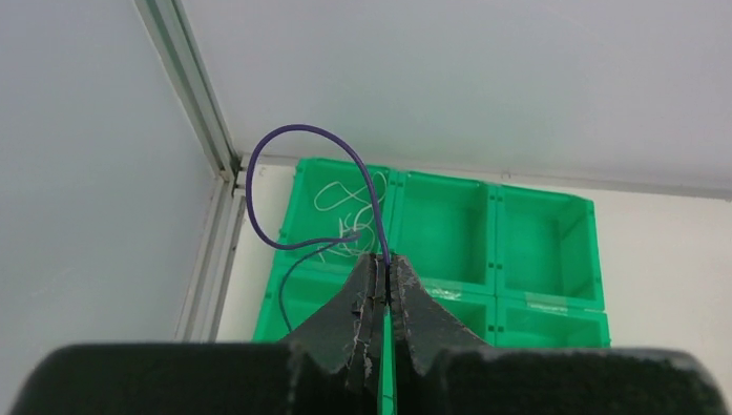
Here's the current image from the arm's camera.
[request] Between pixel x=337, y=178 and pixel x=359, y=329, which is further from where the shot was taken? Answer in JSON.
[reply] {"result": "pixel x=337, y=178"}
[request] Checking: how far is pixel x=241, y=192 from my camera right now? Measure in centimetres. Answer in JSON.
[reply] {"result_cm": 65.1}
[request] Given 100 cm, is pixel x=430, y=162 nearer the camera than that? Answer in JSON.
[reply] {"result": true}
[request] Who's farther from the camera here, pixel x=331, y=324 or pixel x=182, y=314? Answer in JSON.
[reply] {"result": "pixel x=182, y=314"}
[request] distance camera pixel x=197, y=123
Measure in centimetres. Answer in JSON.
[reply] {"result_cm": 59.0}
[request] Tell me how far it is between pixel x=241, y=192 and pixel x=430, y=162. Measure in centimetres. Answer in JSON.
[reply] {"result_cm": 27.3}
